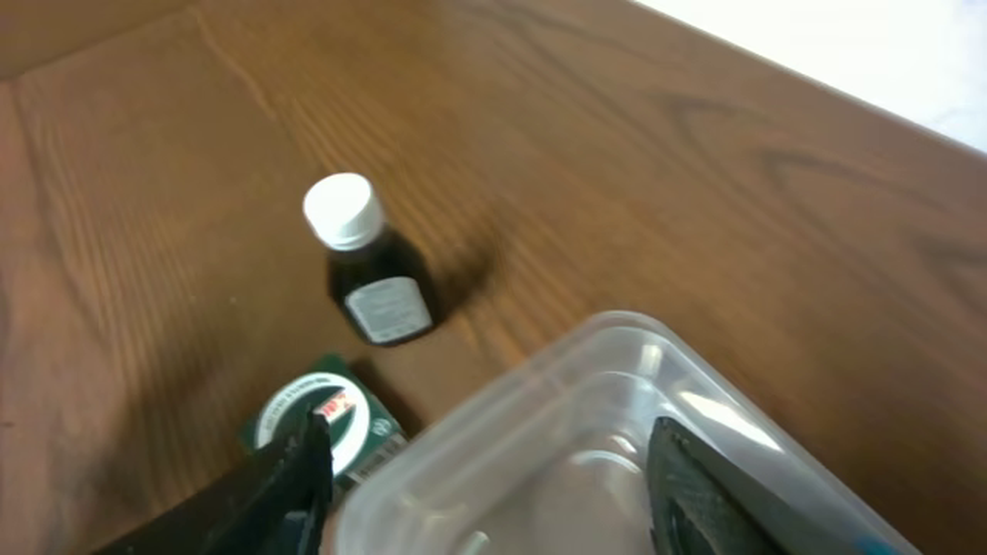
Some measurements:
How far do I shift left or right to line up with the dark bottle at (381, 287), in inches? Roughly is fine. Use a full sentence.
For the fingers to line up with the dark bottle at (381, 287), the hand should shift 2 in to the left.
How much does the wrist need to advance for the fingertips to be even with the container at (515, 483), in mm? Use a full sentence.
Looking down the gripper's axis, the fingertips are behind the container at (515, 483) by 111 mm.
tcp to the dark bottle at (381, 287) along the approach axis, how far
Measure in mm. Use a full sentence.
Measured along the approach axis, the fingertips are short of the dark bottle at (381, 287) by 151 mm.
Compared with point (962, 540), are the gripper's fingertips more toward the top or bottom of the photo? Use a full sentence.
The gripper's fingertips are closer to the top edge than point (962, 540).
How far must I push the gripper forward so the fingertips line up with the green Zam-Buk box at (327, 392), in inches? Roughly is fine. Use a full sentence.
Along where the gripper points, the separation between its tips and the green Zam-Buk box at (327, 392) is 5 in.
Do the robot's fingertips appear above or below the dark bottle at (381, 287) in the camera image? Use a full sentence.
In the camera image, the robot's fingertips are below the dark bottle at (381, 287).
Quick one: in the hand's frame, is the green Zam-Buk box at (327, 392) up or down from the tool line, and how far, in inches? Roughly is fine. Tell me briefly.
Shift 4 in down.
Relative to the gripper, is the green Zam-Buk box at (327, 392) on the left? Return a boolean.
true
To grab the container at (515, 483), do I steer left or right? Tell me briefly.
Measured against the claw, the container at (515, 483) lies right.
